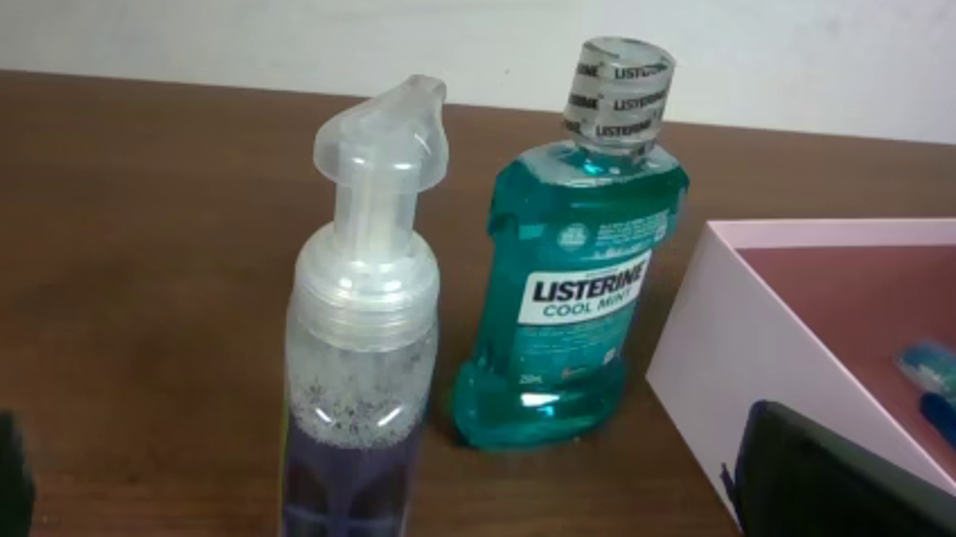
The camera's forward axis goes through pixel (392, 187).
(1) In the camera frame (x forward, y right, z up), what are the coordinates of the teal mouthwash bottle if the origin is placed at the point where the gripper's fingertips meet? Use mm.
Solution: (151, 68, 33)
